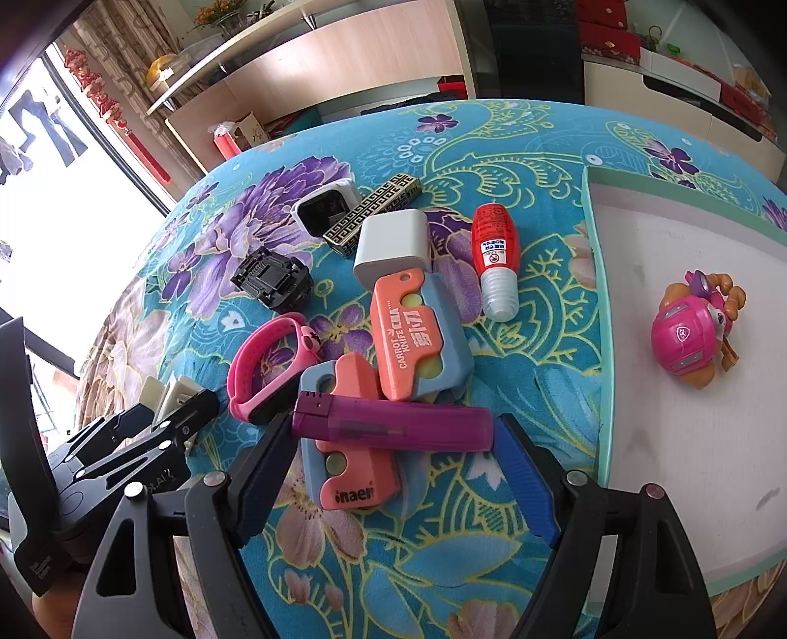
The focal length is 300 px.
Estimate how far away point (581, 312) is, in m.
0.134
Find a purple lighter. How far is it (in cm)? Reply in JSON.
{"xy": [329, 418], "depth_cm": 11.2}
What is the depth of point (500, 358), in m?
0.138
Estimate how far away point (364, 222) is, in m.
0.179
